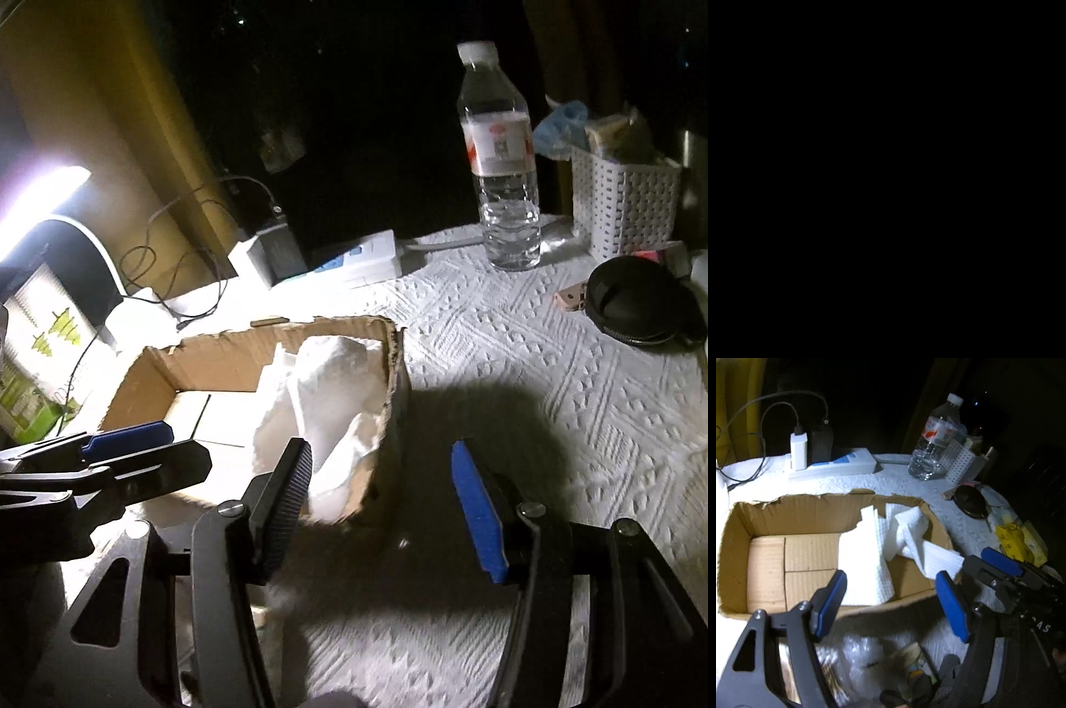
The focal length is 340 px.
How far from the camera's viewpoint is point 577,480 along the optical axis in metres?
0.16

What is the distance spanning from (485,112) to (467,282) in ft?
0.55

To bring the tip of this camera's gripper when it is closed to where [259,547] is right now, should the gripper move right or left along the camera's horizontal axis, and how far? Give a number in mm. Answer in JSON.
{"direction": "left", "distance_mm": 35}

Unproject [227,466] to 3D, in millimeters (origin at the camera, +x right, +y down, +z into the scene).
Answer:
(-104, 90, 249)

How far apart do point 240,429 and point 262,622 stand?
0.540ft

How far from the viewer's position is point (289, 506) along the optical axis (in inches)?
3.61

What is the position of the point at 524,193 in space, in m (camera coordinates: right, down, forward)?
(0.150, -0.145, 0.247)

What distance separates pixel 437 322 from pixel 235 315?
0.26m

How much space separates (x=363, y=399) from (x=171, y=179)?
0.53 metres

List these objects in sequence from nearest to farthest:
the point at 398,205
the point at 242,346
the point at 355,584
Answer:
the point at 355,584, the point at 242,346, the point at 398,205

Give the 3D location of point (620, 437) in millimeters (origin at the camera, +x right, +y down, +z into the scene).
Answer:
(170, 54, 162)

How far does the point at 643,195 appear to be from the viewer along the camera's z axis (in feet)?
0.64

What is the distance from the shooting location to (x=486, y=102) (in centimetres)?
20.2

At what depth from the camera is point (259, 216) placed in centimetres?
35.8

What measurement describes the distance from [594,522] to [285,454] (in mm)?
172

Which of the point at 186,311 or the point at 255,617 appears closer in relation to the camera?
the point at 255,617

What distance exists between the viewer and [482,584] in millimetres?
141

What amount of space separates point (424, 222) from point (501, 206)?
171mm

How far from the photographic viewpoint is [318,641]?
5.59 inches

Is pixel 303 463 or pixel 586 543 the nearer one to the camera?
pixel 586 543

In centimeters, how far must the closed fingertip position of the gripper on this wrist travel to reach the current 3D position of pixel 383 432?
2.4

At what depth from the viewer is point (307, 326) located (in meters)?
0.23

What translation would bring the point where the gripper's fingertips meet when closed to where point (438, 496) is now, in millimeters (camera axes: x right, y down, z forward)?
(39, 50, 58)

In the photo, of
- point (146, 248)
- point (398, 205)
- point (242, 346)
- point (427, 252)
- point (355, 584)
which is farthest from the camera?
point (146, 248)

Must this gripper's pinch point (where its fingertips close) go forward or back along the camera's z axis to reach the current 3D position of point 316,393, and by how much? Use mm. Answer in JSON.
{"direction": "forward", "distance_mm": 59}

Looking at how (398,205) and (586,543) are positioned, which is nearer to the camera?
(586,543)

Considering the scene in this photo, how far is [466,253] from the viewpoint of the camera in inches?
13.95
